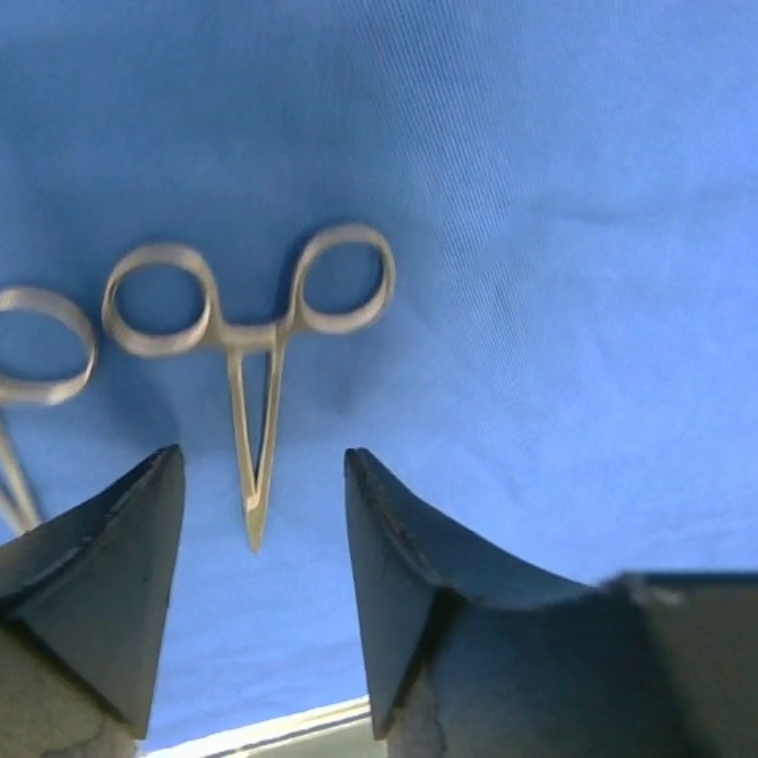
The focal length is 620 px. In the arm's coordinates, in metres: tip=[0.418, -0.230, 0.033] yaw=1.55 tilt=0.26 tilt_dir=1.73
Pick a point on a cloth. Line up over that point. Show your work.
Cloth: at (569, 166)
Going straight down, the gripper lands at: (258, 427)
Offset right in the image: about 0.065 m
Offset up in the image: about 0.061 m
Image right, in the arm's axes = (cos(yaw), sin(yaw)) = (cos(1.55), sin(1.55)) = (0.021, 1.000)
Image up, in the arm's axes = (-sin(yaw), cos(yaw)) = (-1.000, 0.021)
Move = offset right * image right + offset up * image up = 0.065 * (0.021, 1.000) + 0.061 * (-1.000, 0.021) = (-0.060, 0.066) m
Target = tip + move = (0.418, -0.230) + (-0.060, 0.066) = (0.358, -0.164) m
Length of the move = sqrt((-0.060)^2 + 0.066^2) = 0.089 m
Lined up already (within 0.02 m)? 0.089 >= 0.02, so no
